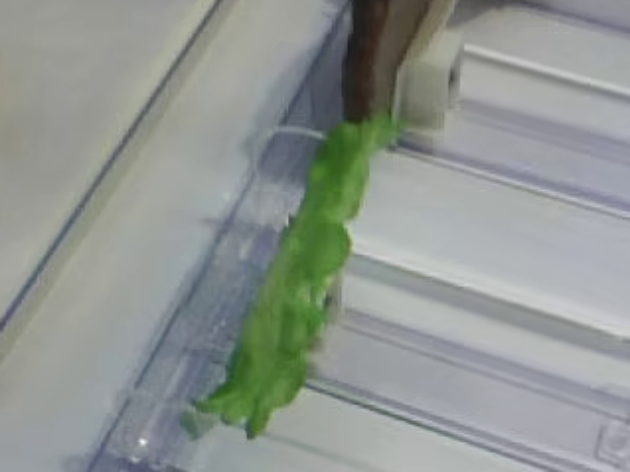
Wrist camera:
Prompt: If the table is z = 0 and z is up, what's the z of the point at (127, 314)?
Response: 0 cm

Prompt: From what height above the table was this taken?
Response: 30 cm

